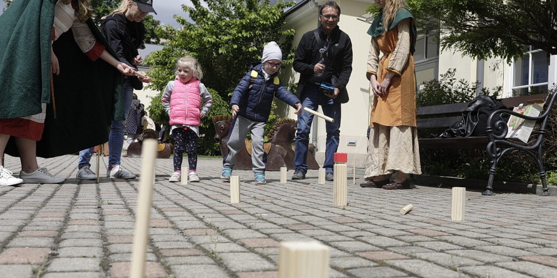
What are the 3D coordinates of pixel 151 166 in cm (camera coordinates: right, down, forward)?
(-25, 5, 97)

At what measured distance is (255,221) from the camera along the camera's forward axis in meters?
3.07

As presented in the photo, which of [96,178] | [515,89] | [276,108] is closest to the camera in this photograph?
[96,178]

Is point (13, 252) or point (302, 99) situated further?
point (302, 99)

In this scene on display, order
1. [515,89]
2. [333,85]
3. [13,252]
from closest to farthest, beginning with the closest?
[13,252] → [333,85] → [515,89]

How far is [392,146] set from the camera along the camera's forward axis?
5777 millimetres

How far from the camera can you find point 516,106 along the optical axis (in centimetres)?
682

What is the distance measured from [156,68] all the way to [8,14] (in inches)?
665

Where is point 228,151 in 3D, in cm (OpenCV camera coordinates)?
(-65, 17, 629)

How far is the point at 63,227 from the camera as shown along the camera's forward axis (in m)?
2.58

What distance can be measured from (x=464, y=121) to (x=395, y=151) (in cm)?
146

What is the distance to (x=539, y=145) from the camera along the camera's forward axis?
19.2 feet

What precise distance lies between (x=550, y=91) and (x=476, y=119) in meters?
1.50

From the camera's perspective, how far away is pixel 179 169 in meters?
6.32

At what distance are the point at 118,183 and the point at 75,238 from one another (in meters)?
3.25

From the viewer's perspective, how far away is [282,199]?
4.41 meters

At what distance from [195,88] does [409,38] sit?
2.73m

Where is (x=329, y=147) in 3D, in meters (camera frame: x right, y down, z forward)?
(0.74, 0.12, 6.99)

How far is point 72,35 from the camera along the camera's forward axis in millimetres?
5292

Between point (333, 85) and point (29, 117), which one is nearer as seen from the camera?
point (29, 117)

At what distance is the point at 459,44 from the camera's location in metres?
8.19

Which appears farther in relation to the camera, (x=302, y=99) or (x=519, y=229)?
(x=302, y=99)

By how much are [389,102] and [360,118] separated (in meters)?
10.1
